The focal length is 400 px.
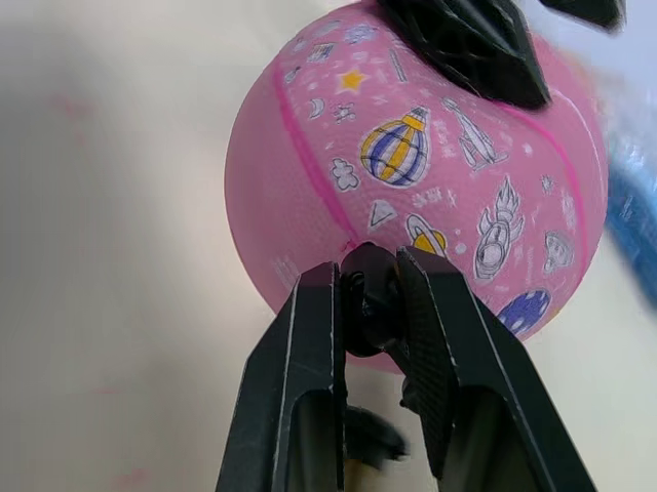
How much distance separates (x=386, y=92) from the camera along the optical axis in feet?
0.361

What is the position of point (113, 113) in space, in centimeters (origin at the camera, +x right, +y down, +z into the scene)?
(-14.8, -8.9, 27.3)

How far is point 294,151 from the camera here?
111 mm

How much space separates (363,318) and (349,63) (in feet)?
0.244

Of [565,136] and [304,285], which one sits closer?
[304,285]

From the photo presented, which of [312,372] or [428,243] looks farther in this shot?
[428,243]

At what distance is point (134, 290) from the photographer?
216mm

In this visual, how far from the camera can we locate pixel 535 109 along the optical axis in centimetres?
12.2

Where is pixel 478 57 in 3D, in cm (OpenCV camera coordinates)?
(4.3, -5.3, 11.5)

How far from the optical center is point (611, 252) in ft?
1.479

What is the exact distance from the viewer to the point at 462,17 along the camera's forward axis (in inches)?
4.45

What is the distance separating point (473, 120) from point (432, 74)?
0.019m

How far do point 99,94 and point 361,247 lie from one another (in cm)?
26.5

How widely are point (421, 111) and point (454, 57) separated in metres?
0.023

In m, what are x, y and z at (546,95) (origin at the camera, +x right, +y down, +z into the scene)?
(0.065, -0.044, 0.120)

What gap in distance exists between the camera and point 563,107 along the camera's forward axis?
12.9 centimetres

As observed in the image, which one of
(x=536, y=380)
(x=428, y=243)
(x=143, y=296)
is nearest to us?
(x=536, y=380)

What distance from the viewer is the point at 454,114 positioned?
11.0 centimetres

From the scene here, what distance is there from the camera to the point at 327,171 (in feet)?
0.351

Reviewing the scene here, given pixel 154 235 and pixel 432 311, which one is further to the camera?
pixel 154 235

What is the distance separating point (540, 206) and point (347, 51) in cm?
7.2

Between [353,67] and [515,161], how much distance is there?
0.053 metres

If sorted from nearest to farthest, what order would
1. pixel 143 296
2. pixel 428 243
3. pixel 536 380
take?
pixel 536 380, pixel 428 243, pixel 143 296
